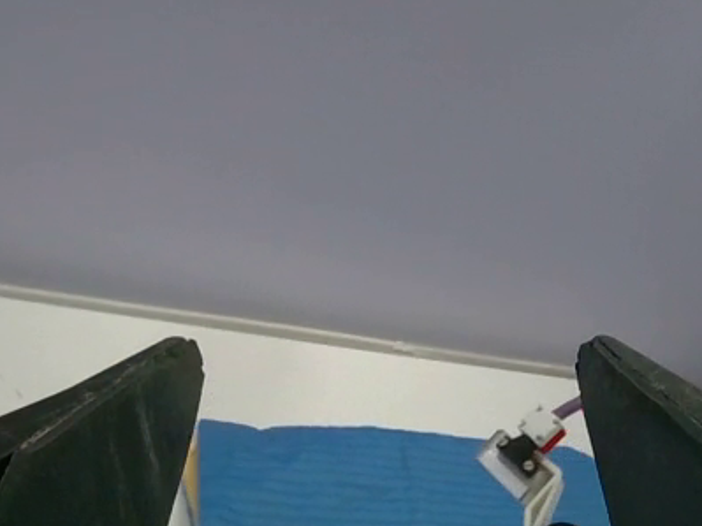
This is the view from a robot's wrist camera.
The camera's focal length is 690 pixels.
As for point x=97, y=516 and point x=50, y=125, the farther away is point x=50, y=125.
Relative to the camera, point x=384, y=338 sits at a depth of 897 mm.
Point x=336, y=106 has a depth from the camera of 710 mm.
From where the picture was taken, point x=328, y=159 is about 743 mm away.
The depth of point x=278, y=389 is 748 mm.
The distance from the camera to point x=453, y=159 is 762 mm.
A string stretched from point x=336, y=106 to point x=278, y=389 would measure 305 mm.
